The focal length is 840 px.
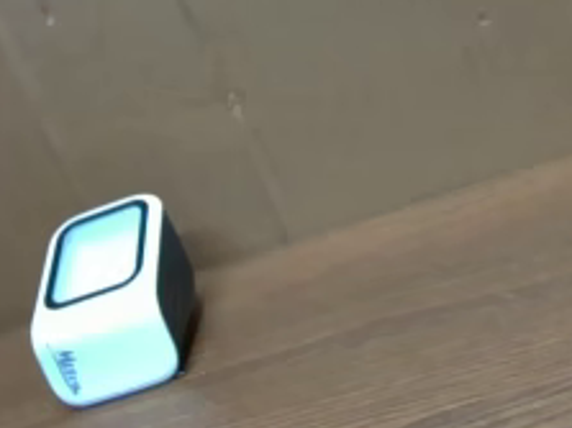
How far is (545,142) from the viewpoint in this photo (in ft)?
2.009

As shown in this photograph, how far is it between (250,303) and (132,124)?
17.2 centimetres

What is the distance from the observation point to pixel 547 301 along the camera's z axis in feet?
1.497

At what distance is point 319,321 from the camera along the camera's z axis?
540 millimetres

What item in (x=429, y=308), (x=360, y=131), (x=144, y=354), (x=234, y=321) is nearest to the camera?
(x=429, y=308)

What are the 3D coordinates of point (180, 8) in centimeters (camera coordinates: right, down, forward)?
(-7.5, -14.9, 61.4)

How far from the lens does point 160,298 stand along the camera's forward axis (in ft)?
1.770

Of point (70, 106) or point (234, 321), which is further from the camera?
point (70, 106)

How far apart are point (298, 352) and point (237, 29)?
0.802 feet

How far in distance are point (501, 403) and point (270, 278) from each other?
263 mm

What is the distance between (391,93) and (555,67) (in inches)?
4.75

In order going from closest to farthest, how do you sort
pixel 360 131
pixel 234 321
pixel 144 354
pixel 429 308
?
pixel 429 308 → pixel 144 354 → pixel 234 321 → pixel 360 131

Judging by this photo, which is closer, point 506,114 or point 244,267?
point 506,114

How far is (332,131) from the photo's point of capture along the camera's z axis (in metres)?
0.636

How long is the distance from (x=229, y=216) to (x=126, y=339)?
0.565ft

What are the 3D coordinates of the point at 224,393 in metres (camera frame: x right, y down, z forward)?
(-0.036, 0.109, 0.509)

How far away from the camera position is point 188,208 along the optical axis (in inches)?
26.92

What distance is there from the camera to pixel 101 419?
53.9 cm

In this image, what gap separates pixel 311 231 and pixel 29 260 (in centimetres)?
24.5

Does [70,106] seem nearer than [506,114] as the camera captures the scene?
No

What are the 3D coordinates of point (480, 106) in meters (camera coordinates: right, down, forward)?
(0.146, -0.080, 0.609)

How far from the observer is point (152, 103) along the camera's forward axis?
0.648 metres

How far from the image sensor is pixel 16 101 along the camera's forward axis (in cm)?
66.6
